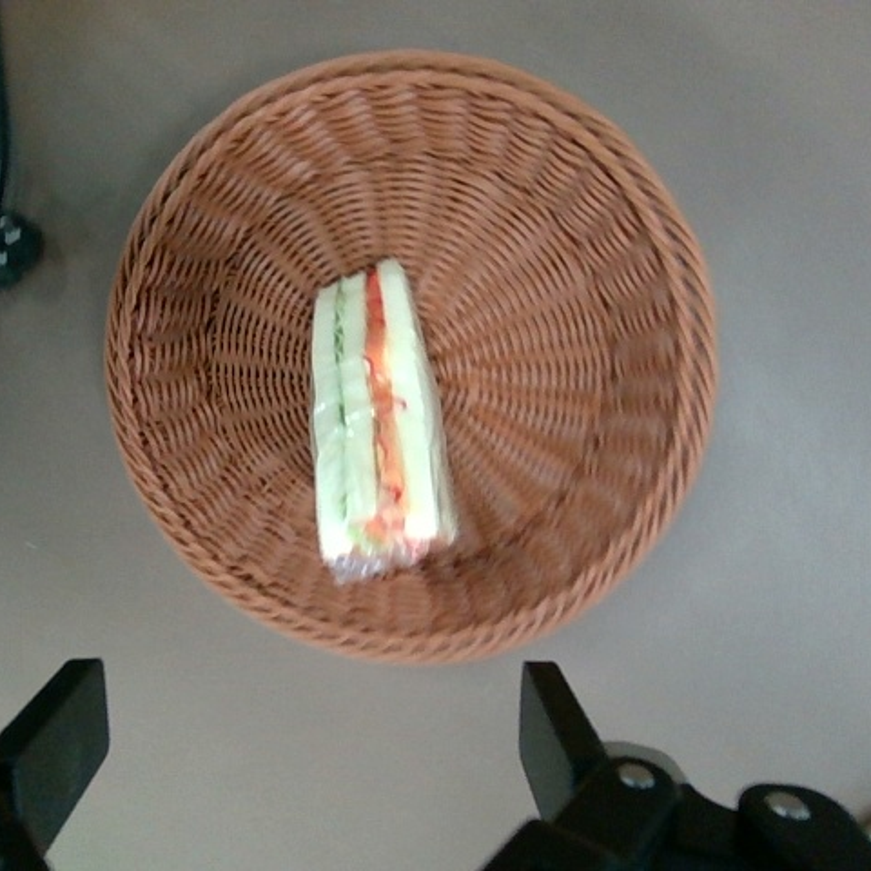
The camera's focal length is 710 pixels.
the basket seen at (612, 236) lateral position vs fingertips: right 12.6 centimeters
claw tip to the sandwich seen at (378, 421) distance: 14.9 centimeters
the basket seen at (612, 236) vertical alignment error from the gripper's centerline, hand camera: up 12.1 centimeters
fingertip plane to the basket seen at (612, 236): 18.7 centimeters
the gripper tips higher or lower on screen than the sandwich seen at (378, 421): lower
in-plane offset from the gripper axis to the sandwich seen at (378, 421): right 1.6 centimeters, up 3.9 centimeters
